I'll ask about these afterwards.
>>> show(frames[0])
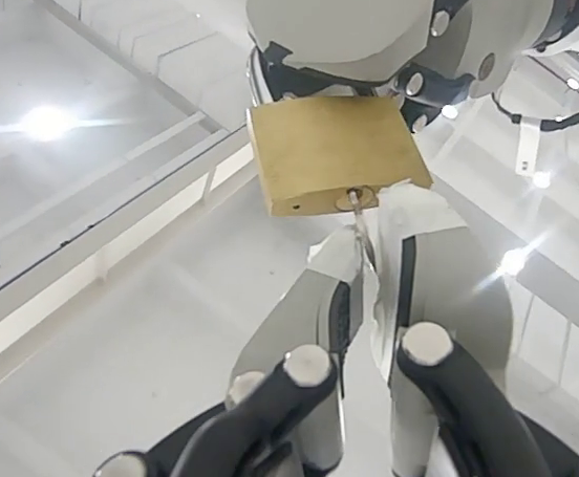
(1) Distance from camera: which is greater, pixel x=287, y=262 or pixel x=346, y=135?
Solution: pixel x=287, y=262
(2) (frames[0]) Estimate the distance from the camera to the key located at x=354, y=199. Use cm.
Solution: 14.0
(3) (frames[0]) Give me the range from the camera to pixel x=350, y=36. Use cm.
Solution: 13.8
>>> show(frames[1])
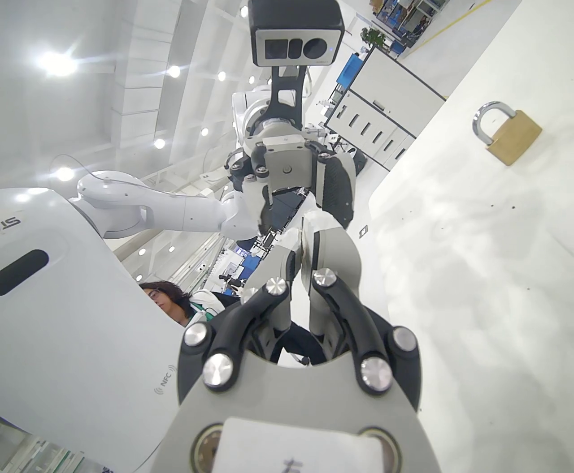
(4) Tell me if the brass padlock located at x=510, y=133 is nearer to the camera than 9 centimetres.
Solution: no
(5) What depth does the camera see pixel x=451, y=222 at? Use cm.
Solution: 24.2
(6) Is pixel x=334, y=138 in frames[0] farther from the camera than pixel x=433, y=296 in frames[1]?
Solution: no
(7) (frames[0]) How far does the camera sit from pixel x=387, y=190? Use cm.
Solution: 12.8
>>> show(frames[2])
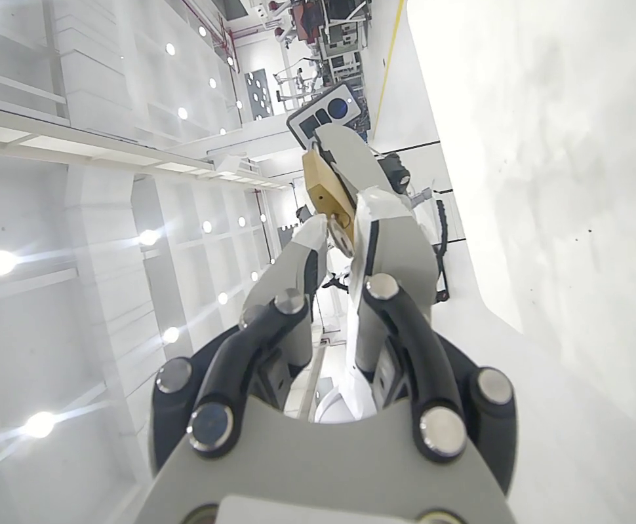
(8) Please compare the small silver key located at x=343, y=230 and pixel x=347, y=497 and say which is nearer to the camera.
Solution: pixel x=347, y=497
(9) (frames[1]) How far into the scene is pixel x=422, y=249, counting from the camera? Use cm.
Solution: 26.5
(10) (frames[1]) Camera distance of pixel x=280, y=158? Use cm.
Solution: 18.9
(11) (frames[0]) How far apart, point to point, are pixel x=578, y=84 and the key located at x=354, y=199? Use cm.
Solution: 652.7
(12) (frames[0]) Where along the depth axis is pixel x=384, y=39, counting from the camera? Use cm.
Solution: 13.7
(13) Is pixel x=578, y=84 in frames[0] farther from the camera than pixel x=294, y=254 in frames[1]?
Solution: yes
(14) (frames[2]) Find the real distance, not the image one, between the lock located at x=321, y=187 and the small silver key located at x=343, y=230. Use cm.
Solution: 2.6
